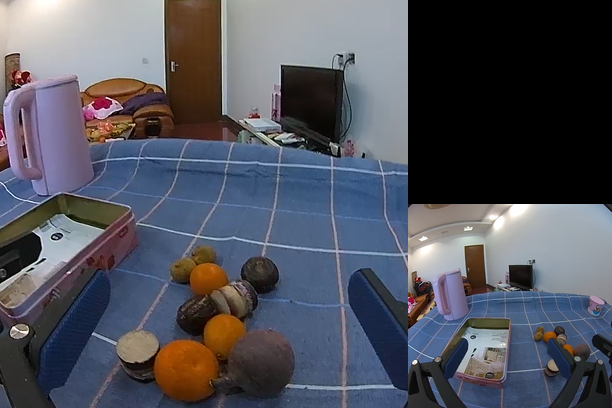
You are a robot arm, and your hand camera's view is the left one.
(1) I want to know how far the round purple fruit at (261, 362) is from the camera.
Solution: Estimated at 161 mm.
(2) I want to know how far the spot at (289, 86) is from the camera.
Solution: Estimated at 1943 mm.
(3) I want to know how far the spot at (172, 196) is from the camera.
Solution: Estimated at 479 mm.
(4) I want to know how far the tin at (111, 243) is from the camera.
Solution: Estimated at 313 mm.
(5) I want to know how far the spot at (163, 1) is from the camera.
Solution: Estimated at 3541 mm.
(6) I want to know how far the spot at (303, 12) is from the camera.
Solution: Estimated at 1797 mm.
